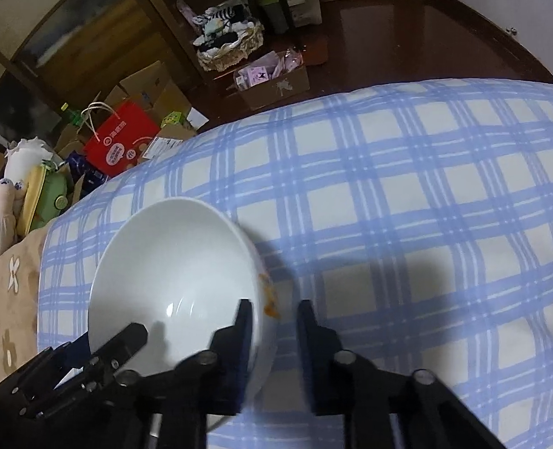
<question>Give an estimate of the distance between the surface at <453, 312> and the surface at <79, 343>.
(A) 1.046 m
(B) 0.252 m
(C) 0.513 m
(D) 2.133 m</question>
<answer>B</answer>
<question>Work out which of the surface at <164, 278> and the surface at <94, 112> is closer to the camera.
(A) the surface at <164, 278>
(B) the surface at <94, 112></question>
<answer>A</answer>
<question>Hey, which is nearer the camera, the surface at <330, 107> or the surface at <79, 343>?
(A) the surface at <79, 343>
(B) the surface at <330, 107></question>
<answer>A</answer>
